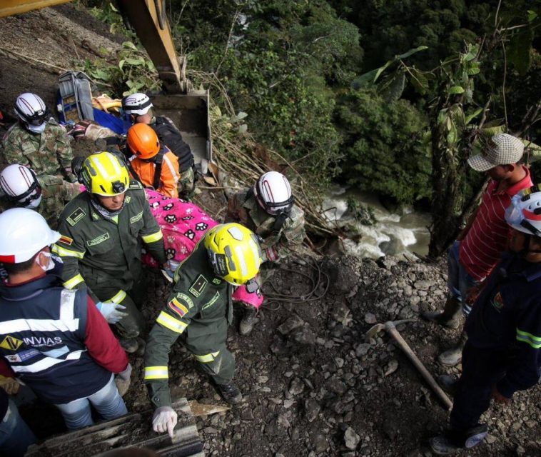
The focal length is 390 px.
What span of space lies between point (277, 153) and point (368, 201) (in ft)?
15.1

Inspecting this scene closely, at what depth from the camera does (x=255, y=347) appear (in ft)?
11.8

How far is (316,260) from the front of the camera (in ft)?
15.0

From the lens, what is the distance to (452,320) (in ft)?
11.7

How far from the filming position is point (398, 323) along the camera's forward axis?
3.67 meters

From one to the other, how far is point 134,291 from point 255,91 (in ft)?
20.8

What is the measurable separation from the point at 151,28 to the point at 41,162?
6.20ft

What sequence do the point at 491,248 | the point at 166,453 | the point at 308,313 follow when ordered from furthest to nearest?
the point at 308,313 > the point at 491,248 > the point at 166,453

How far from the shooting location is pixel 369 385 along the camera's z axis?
3258 millimetres

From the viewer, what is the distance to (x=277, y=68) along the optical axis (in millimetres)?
8898

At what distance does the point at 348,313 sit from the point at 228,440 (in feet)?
5.38

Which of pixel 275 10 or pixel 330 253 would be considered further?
pixel 275 10

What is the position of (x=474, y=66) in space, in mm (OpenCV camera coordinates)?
(2052, -1628, 3939)

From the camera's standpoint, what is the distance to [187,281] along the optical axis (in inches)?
93.0

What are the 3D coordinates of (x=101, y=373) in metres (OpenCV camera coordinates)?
(-1.00, 0.86, 2.31)

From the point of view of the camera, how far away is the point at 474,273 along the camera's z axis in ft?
9.83

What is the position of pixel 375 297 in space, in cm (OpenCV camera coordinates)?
(107, 70, 399)

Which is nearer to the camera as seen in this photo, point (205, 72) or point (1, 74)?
point (1, 74)

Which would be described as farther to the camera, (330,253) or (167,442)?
(330,253)

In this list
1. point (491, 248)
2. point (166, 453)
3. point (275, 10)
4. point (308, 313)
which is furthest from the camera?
point (275, 10)

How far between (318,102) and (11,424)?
8737mm

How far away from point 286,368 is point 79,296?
2.03m

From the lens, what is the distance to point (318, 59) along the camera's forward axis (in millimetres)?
11352
